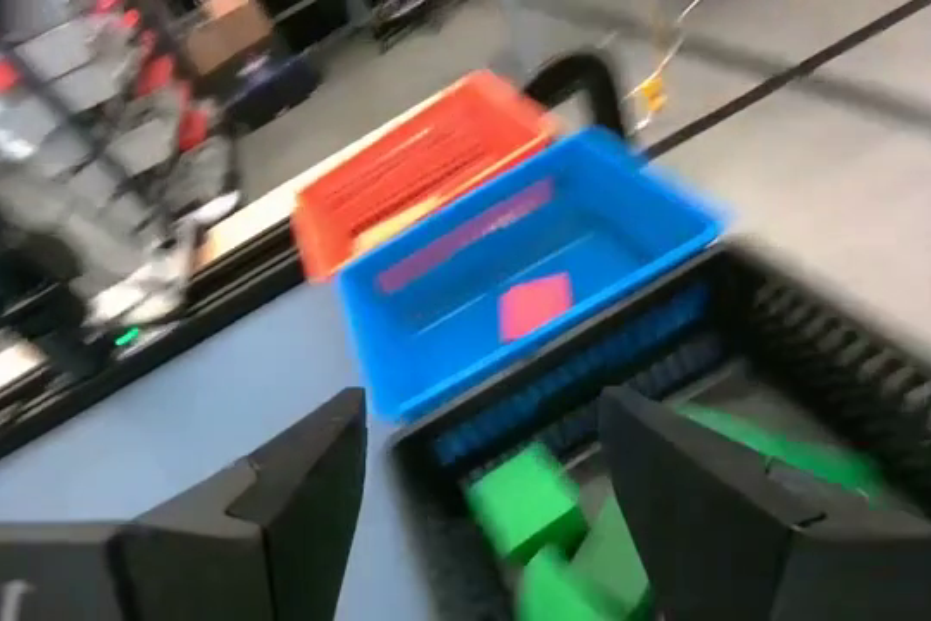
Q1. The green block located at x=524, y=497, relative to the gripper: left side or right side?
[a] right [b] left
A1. a

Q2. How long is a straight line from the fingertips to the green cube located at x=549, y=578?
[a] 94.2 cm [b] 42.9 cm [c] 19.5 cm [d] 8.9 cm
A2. d

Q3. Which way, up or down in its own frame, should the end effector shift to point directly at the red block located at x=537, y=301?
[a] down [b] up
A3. a

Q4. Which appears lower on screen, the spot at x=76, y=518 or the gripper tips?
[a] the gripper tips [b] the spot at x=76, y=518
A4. b

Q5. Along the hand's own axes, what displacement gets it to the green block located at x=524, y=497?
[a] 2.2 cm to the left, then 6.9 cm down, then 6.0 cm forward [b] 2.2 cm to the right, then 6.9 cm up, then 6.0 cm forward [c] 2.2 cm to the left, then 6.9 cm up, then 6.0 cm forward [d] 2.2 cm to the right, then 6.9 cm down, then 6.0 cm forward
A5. d

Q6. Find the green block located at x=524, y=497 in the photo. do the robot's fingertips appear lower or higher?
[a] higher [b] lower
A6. a

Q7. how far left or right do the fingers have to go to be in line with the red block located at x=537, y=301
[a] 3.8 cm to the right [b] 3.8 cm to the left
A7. a

